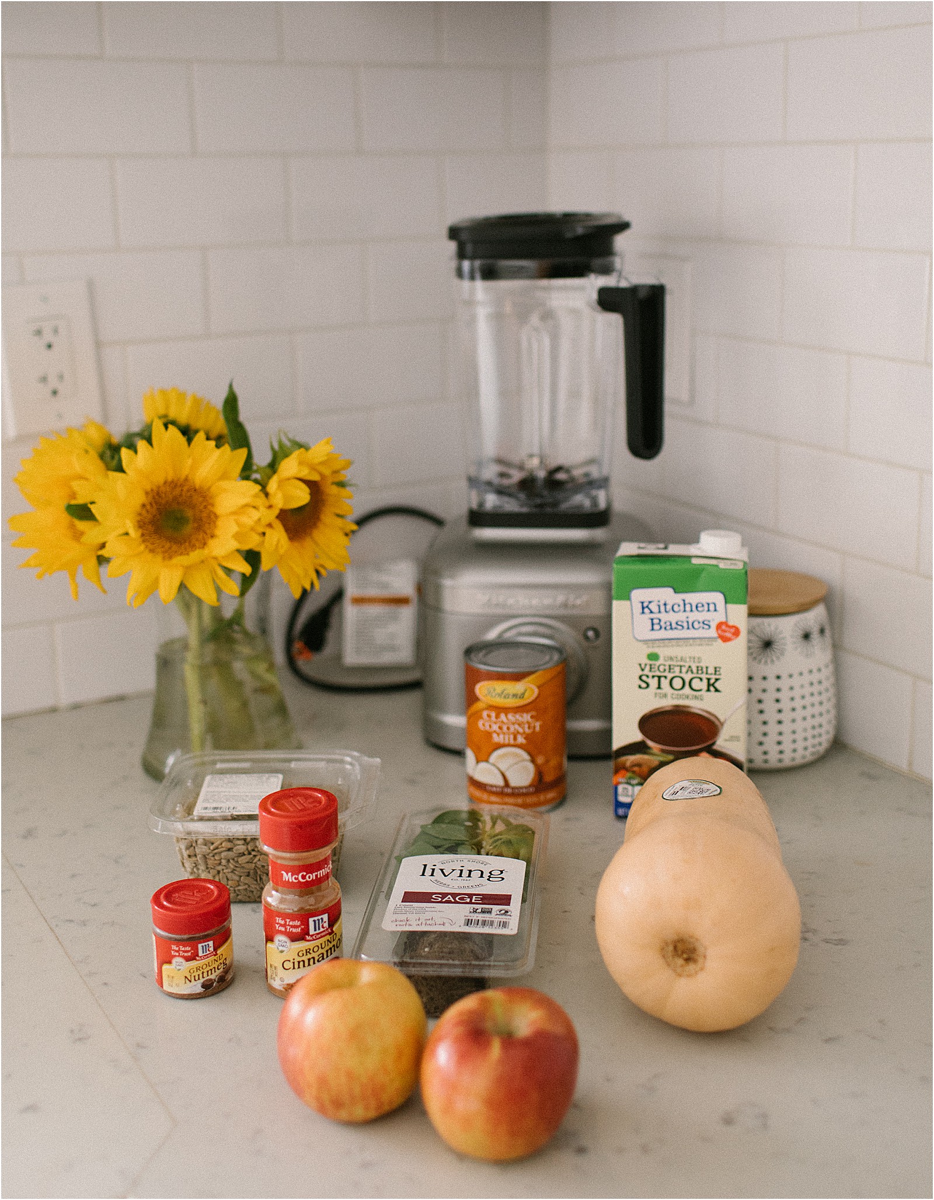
Operator: Which one is farther, camera-wise: the butternut squash at column 700, row 899 or the clear plastic container at column 233, row 803?
Robot: The clear plastic container.
Operator: Estimate the camera's range to the mccormick cinnamon jar at column 298, row 883. Roughly is fine. Don't use digits.
Robot: One hundred ten centimetres.
Operator: How far into the scene is the blender at column 539, row 457, counting from the camera? Roughly is fine. Don't use digits.
Robot: One hundred fifty-two centimetres.
Operator: Which sits in front relative to the camera, pixel column 487, row 77 or the vegetable stock carton at column 677, row 656?
Robot: The vegetable stock carton at column 677, row 656.
Operator: The sunflower bouquet at column 194, row 543 and the mccormick cinnamon jar at column 298, row 883: distance? Roughly is fine. Don't use digits.
Robot: Twenty-eight centimetres.
